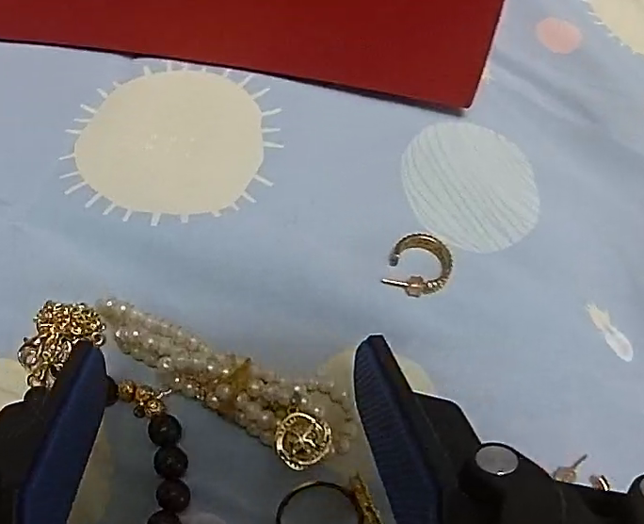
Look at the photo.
What distance is the surface at [114, 133] from the camera at? Report lengths in m.
0.174 m

What distance is the surface at [338, 370] from the camera at? Report lengths in m.
0.145 m

What distance is the surface at [640, 352] from the camera at? Report lengths in m.
0.152 m

What distance is the surface at [330, 250] from the camera at? Report lengths in m.
0.161 m

What distance is the surface at [565, 226] from the camera at? Report lengths in m.
0.171 m

What distance is the surface at [136, 180] from the camera at? Report lengths in m.
0.166 m

What's the depth of the surface at [522, 385] in this frame? Report lengths in m.
0.147 m

